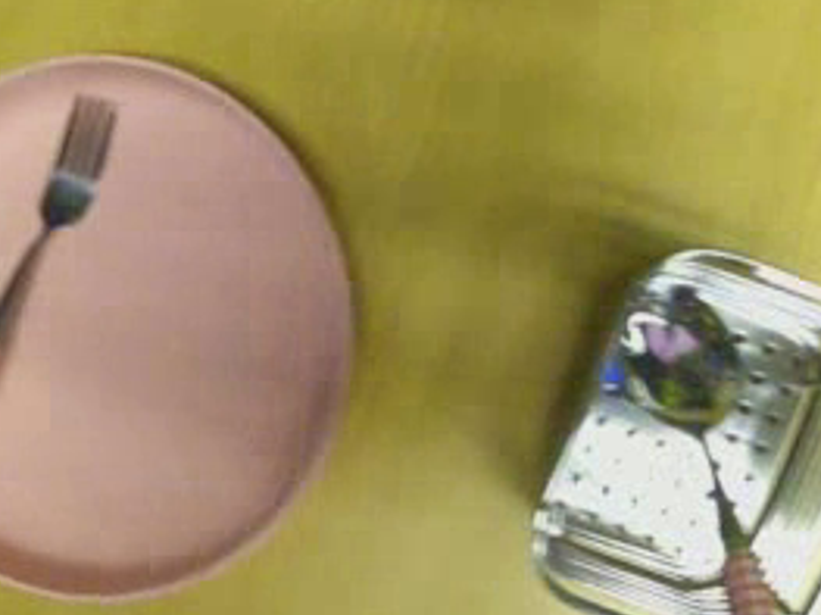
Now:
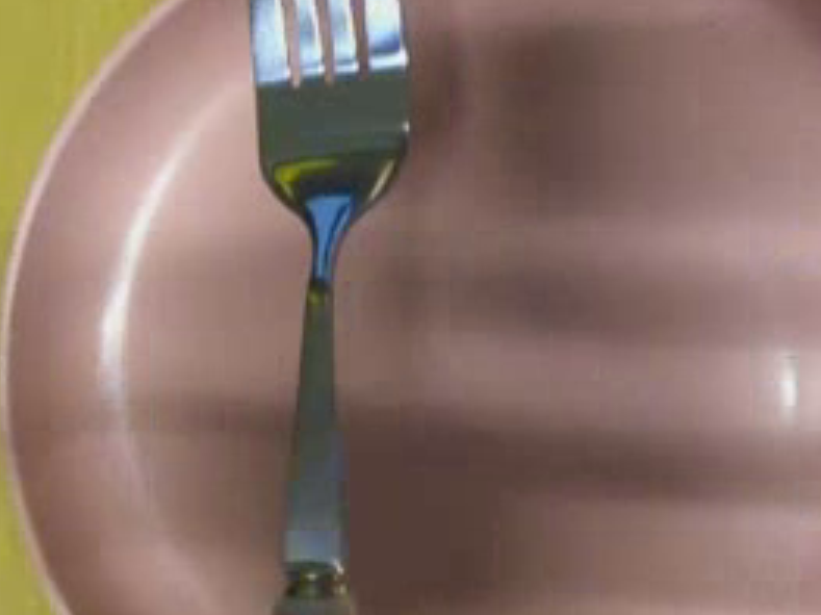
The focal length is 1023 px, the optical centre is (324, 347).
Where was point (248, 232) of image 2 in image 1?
out of view
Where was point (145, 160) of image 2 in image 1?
out of view
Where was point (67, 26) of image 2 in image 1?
out of view
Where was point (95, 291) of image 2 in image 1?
out of view
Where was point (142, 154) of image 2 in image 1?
out of view
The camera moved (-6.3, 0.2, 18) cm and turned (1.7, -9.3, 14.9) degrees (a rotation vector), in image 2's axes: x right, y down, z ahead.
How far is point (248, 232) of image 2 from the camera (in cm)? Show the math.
Match in image 1: out of view, so can't triangulate
Depth ~ 22.4 cm
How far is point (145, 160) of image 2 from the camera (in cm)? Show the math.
Match in image 1: out of view, so can't triangulate
Depth ~ 21.9 cm
